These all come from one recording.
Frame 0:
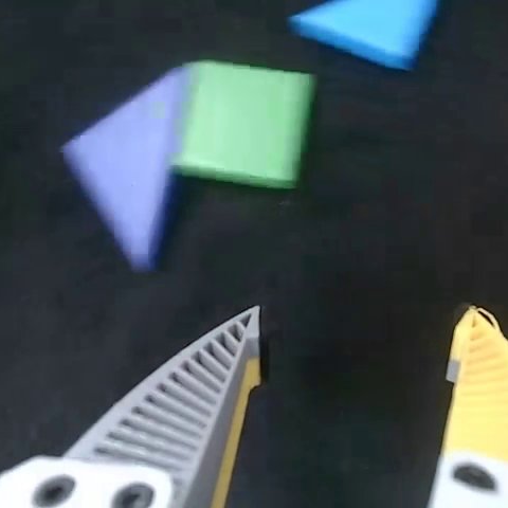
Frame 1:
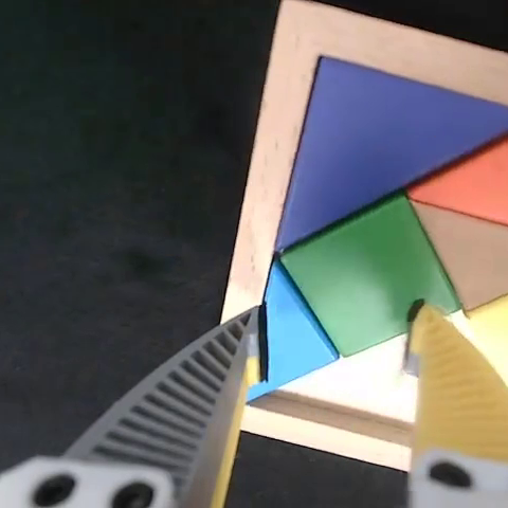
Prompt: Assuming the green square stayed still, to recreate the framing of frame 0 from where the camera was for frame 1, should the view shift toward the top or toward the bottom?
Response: toward the bottom

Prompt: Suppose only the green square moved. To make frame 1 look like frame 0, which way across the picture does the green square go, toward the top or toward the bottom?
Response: toward the top

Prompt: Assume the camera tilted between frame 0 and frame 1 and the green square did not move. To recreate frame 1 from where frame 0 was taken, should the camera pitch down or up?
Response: up

